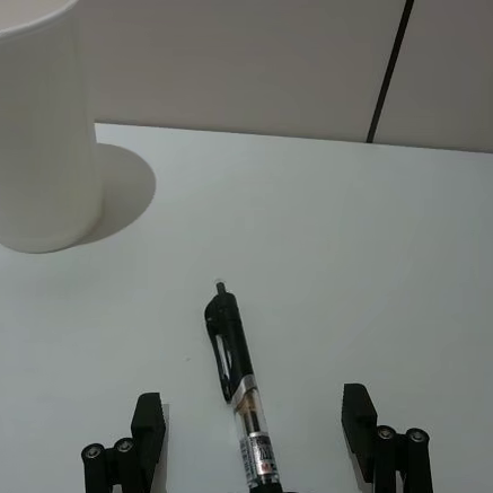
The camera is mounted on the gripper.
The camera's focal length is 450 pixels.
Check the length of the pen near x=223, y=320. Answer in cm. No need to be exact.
9 cm
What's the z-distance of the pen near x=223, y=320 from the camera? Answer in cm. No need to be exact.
20 cm
